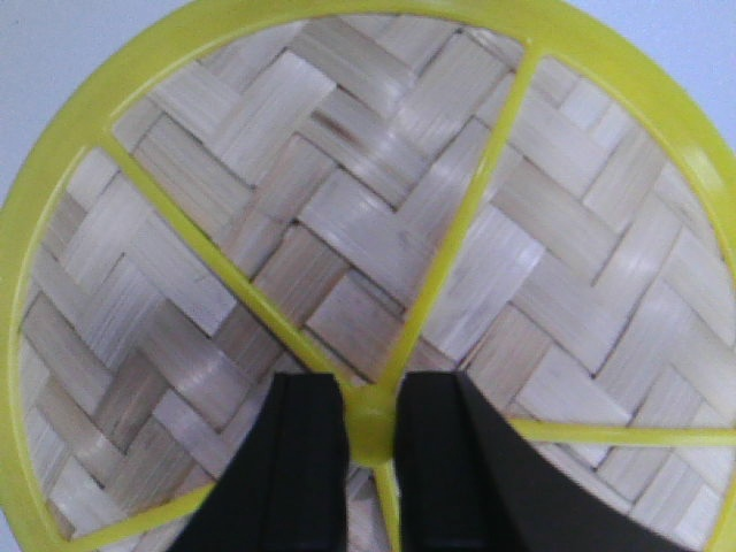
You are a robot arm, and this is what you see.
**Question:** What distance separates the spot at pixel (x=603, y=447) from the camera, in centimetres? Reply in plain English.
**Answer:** The camera is separated from the spot at pixel (x=603, y=447) by 13.0 cm.

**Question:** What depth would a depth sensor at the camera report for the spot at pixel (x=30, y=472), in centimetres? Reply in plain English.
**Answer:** From the lens, the spot at pixel (x=30, y=472) is about 13.9 cm away.

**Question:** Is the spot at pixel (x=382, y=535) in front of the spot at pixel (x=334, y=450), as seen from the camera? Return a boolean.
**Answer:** False

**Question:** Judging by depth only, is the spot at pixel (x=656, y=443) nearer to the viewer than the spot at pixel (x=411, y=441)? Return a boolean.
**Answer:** False

